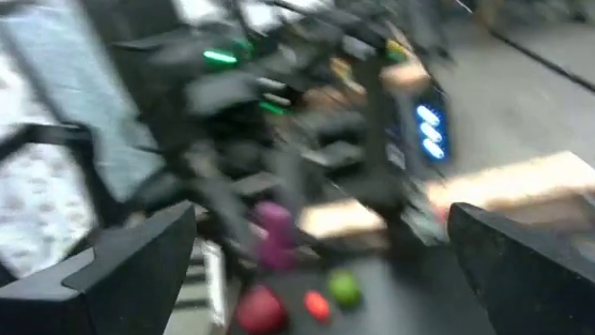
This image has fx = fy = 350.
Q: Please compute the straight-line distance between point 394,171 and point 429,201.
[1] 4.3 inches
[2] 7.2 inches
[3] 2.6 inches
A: 2
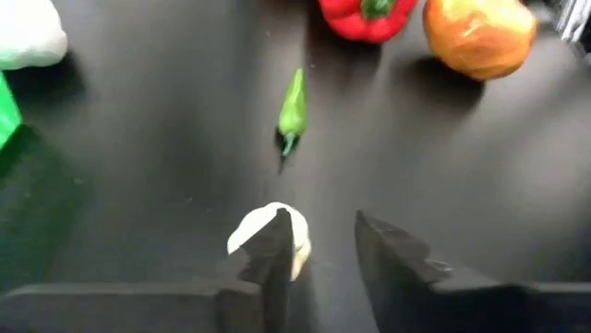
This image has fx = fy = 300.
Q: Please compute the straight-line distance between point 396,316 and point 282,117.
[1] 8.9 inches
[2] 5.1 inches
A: 2
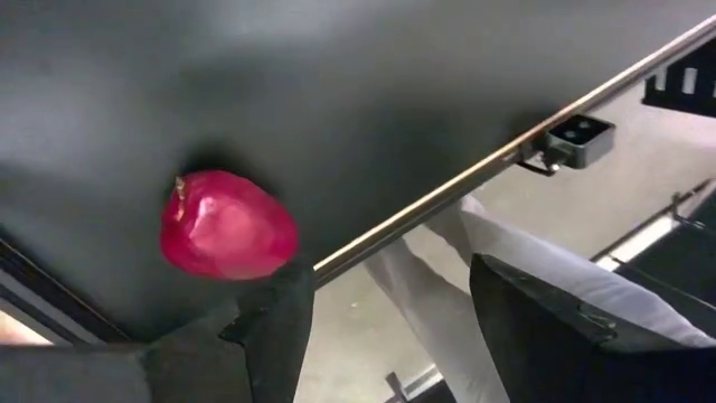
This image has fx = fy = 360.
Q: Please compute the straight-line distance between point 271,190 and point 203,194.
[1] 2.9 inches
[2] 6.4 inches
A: 1
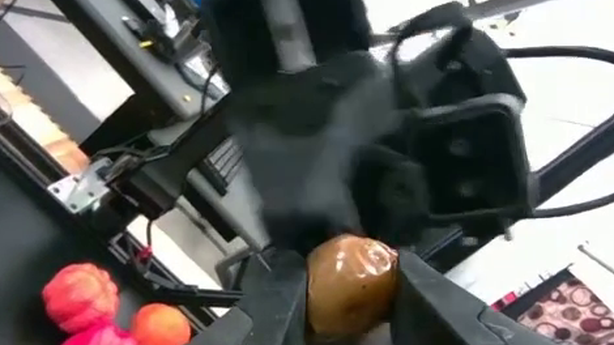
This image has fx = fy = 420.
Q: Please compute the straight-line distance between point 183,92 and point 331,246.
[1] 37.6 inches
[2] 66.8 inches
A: 1
